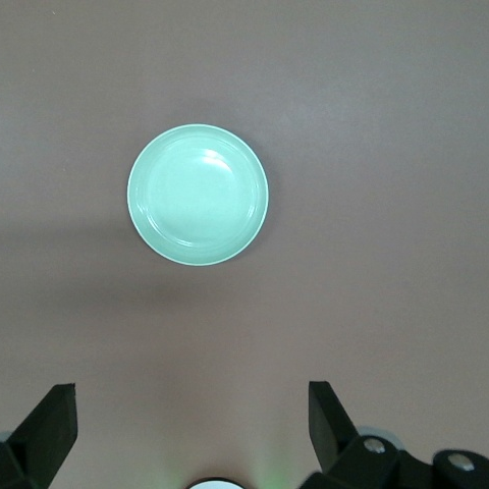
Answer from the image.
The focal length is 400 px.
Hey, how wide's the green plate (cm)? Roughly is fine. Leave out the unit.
20
